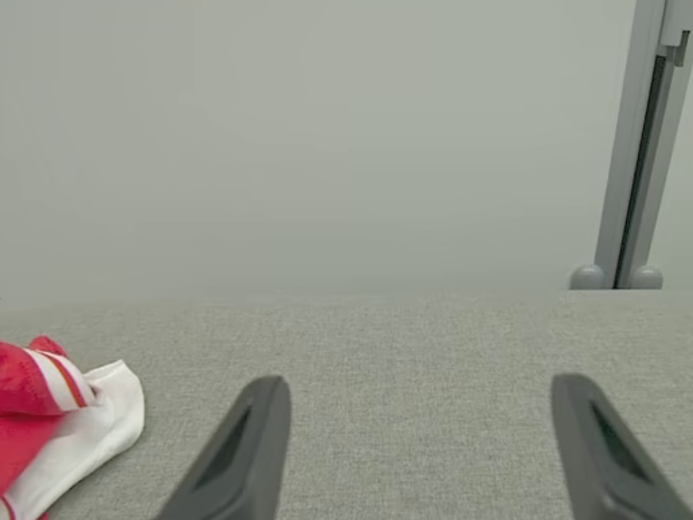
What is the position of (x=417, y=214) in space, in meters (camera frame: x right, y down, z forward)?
(0.083, -0.052, 0.777)

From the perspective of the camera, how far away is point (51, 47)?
0.737 meters

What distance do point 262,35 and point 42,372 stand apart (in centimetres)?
49.8

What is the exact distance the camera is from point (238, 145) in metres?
0.761

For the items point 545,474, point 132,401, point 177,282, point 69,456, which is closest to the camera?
point 545,474

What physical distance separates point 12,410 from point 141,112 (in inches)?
20.38

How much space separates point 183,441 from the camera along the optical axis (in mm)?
322

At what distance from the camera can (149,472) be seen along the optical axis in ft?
0.998

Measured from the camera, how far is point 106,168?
0.786m

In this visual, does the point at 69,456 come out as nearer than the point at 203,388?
Yes

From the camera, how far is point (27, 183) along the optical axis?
80.1 centimetres

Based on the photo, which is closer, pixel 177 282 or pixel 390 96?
pixel 390 96

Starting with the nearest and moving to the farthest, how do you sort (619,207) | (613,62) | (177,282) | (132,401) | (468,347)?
(132,401)
(468,347)
(613,62)
(619,207)
(177,282)

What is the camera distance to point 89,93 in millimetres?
753

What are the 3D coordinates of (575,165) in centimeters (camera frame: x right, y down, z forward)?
(25.8, -10.7, 73.8)

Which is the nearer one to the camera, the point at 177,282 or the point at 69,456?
the point at 69,456

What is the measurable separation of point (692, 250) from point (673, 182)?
0.096 m

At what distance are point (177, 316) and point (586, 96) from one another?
1.615 feet

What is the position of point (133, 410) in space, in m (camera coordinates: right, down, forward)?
(-0.104, 0.075, 0.335)

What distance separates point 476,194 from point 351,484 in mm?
530

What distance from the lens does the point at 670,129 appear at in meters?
0.708

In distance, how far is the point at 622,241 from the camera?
0.788 meters

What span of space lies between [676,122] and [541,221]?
179mm
